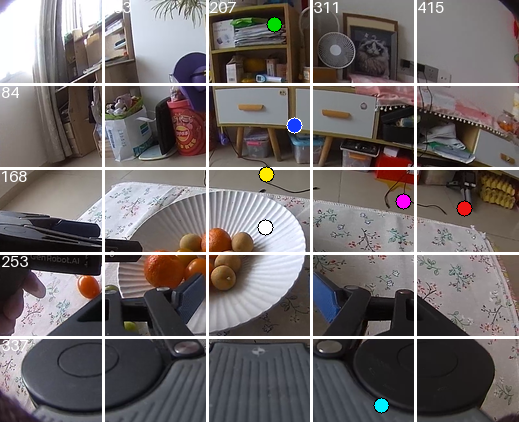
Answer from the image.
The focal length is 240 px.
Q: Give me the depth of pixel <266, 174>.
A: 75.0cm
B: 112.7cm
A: B: 112.7cm
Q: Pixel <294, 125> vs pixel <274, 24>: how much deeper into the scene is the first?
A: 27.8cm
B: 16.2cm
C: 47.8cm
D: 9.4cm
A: A: 27.8cm
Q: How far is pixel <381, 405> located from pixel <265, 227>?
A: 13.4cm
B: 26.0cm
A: B: 26.0cm
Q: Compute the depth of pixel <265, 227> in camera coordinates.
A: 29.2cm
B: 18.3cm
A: A: 29.2cm
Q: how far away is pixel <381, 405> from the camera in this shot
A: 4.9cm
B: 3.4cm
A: B: 3.4cm
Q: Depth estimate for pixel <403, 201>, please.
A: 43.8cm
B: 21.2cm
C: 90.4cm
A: C: 90.4cm
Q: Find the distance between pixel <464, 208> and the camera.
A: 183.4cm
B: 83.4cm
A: B: 83.4cm
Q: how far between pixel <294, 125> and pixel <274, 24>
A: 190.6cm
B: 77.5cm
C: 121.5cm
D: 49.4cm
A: D: 49.4cm
